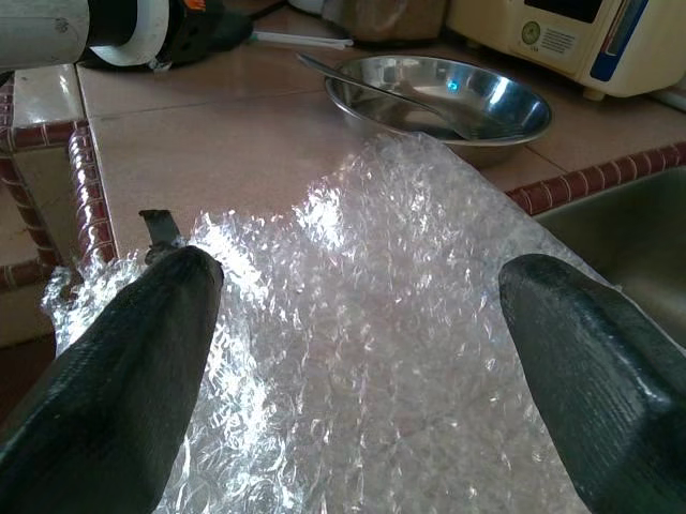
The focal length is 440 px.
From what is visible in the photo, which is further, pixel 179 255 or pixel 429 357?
pixel 429 357

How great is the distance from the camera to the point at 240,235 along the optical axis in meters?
0.193

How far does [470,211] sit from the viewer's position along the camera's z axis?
18.1 cm

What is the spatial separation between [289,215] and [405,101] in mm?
180

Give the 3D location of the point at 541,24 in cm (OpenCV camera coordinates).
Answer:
(18.4, -20.9, 38.9)

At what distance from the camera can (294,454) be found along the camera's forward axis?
0.402 feet

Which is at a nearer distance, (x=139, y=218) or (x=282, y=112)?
(x=139, y=218)

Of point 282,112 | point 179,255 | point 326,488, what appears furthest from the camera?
point 282,112

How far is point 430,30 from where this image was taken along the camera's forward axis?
47.4 cm

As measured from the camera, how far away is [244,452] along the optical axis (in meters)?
0.124

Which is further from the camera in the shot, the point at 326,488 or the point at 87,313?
the point at 87,313

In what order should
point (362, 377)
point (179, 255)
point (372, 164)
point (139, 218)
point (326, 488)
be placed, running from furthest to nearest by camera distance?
point (139, 218)
point (372, 164)
point (362, 377)
point (326, 488)
point (179, 255)

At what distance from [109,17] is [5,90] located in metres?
0.111

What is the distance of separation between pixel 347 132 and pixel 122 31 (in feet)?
0.618

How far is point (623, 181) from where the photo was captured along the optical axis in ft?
1.054

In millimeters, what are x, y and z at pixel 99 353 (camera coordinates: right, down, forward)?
(-35, 15, 60)

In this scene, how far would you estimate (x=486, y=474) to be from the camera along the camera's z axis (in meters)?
0.118

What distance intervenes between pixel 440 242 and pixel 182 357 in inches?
4.87

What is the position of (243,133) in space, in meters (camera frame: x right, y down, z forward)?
(-0.072, -0.087, 0.314)

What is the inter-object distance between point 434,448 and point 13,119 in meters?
0.350

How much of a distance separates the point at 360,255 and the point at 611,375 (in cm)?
12.1

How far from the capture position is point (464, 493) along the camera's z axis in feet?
0.376

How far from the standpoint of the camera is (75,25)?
291 mm
